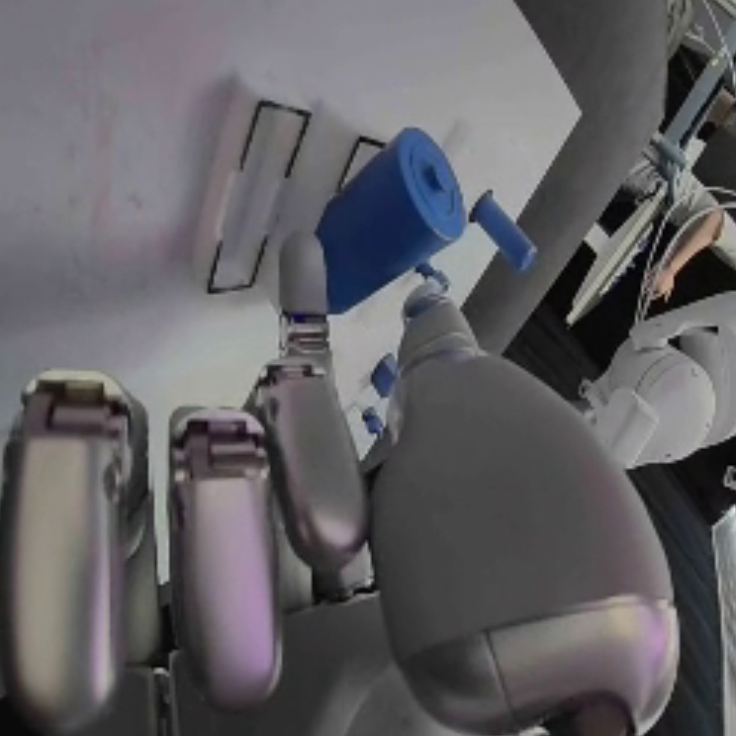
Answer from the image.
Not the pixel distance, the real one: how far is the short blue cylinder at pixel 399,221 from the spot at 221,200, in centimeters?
5.3

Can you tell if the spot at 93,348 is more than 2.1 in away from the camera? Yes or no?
yes

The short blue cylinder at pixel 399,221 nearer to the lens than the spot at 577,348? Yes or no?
yes

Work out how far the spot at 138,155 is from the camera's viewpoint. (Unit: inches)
3.6

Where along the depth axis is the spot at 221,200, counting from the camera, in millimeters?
110

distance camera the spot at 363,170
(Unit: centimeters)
11.9

